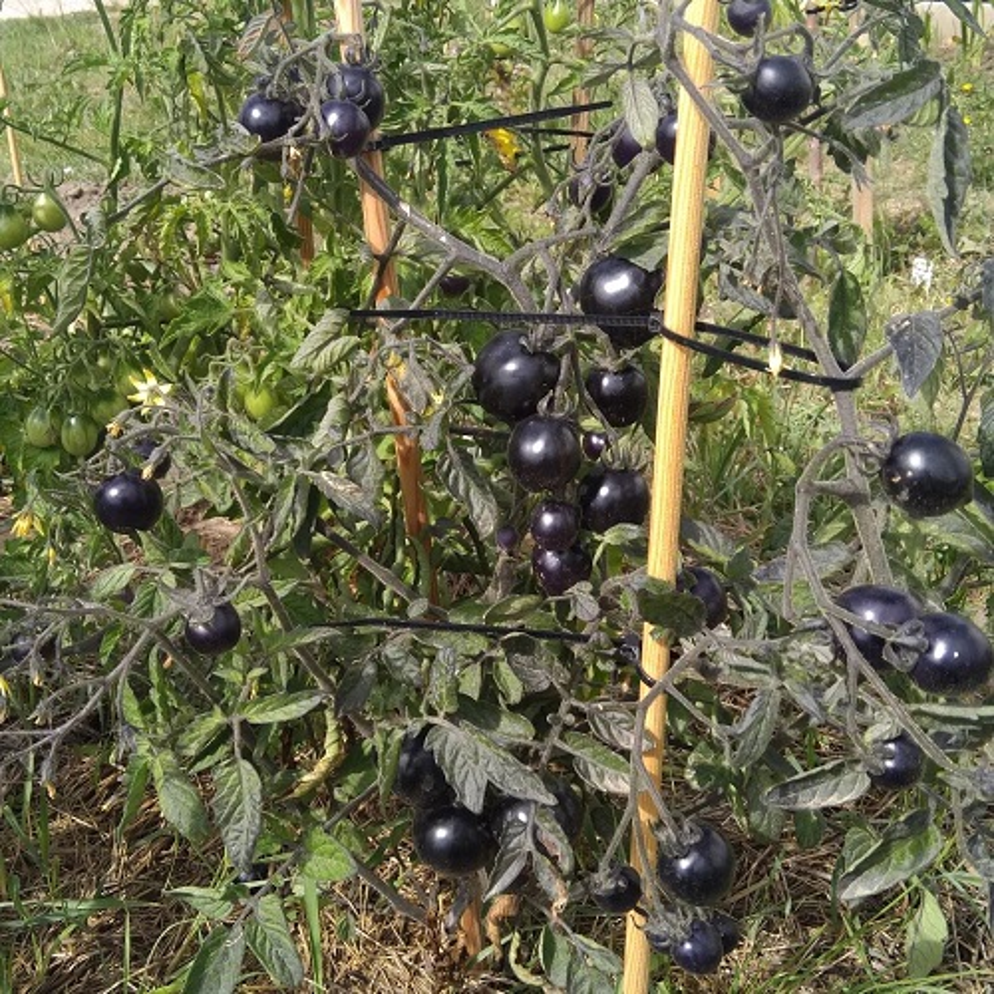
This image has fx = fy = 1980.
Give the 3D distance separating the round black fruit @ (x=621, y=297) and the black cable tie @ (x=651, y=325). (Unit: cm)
2.7
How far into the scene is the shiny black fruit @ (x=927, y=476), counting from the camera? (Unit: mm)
908
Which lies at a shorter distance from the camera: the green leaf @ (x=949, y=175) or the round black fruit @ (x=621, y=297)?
green leaf
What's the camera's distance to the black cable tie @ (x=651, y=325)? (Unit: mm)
1010
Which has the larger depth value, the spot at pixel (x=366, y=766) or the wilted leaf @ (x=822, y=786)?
spot at pixel (x=366, y=766)
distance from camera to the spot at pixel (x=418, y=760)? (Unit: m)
1.115
